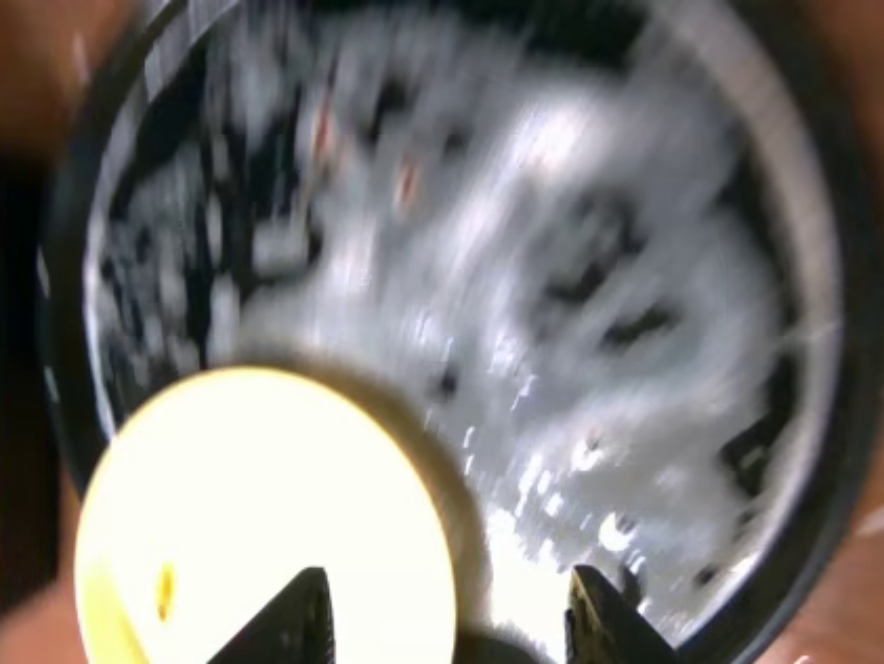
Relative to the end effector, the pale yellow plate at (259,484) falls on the left.
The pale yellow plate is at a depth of 12.1 inches.
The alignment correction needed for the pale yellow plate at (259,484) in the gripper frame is 3.3 inches to the left and 4.0 inches down.
